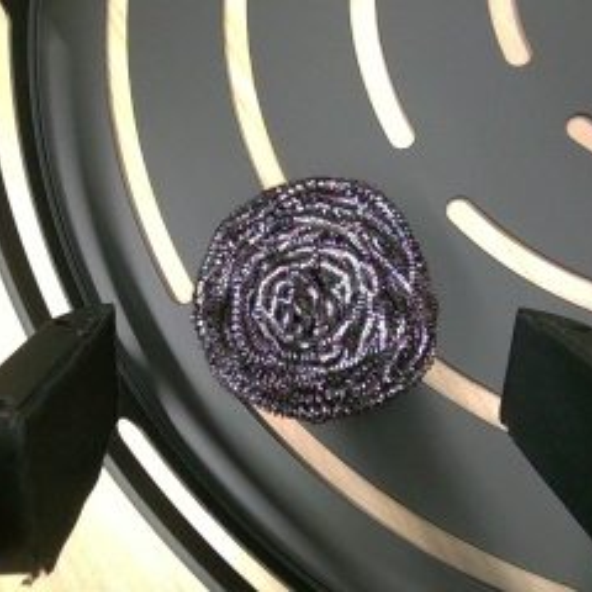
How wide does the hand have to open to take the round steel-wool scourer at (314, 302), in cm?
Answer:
Around 5.4 cm.
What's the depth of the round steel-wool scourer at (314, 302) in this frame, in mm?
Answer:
Around 120 mm.
